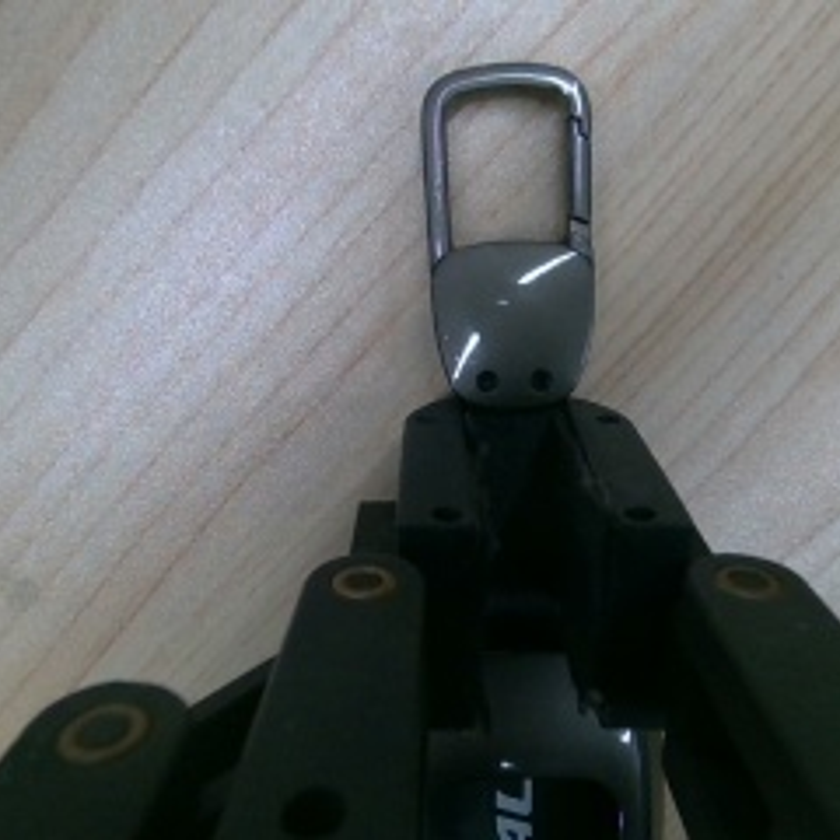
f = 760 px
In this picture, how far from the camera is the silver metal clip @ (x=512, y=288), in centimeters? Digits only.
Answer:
8.2
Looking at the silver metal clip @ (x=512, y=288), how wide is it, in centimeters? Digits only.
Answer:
2.1
